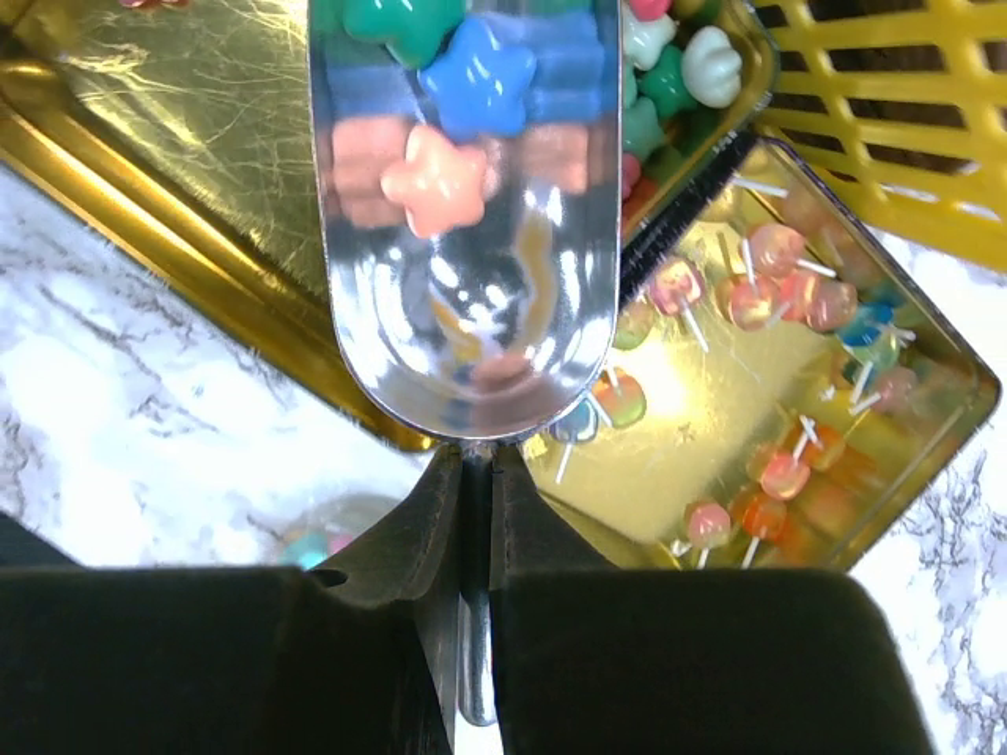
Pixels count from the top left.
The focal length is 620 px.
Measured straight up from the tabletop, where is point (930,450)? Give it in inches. Approximately 1.7 in
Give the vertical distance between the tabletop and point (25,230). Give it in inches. Approximately 0.0 in
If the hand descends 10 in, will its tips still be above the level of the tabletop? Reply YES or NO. NO
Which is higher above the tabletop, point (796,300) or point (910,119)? Point (910,119)
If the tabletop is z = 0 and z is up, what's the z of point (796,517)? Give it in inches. Approximately 0.6 in
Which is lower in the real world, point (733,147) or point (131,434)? Point (131,434)
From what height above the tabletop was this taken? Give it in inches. Approximately 9.2 in
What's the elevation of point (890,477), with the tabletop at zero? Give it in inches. Approximately 1.5 in
